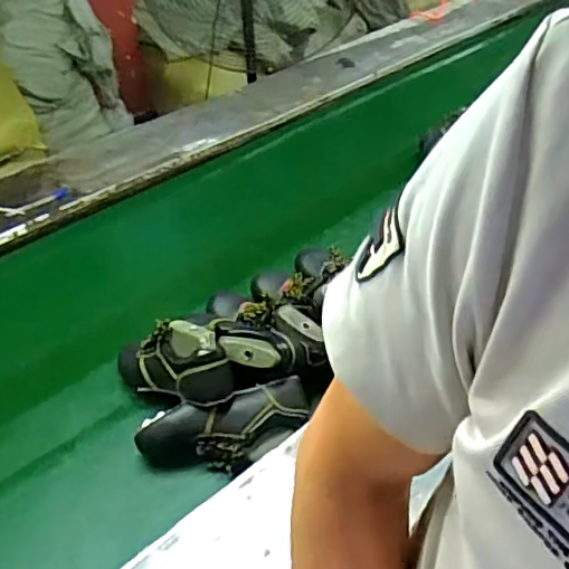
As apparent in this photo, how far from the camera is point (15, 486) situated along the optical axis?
3.226 ft

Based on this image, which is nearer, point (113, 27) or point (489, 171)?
point (489, 171)

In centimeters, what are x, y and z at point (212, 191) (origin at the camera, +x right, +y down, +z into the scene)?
(-17.9, -23.4, 156.4)

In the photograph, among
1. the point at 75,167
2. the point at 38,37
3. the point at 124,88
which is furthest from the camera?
the point at 124,88

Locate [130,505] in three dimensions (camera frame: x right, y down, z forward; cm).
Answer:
(-22.8, 32.6, 95.5)

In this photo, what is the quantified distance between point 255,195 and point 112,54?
3.928ft

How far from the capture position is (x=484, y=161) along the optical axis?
235 mm

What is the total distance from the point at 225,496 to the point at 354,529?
0.517m

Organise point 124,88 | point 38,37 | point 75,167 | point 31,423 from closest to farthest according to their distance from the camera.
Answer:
point 31,423, point 75,167, point 38,37, point 124,88

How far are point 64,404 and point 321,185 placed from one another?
0.889m

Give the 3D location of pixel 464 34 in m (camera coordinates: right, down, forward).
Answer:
(0.599, -0.833, 2.021)

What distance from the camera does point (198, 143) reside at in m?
1.551

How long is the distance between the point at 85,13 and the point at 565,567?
8.037 ft

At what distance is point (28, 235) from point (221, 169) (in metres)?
0.484

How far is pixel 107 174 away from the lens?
146.5cm

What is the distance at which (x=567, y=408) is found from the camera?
20.7 cm

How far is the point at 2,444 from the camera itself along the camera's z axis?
3.520 ft

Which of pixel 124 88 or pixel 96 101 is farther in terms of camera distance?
pixel 124 88

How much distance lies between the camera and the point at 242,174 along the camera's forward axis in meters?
1.596

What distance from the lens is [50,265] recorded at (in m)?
1.377

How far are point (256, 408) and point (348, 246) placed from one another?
0.513 m

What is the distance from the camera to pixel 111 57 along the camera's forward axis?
94.27 inches

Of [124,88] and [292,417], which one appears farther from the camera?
[124,88]
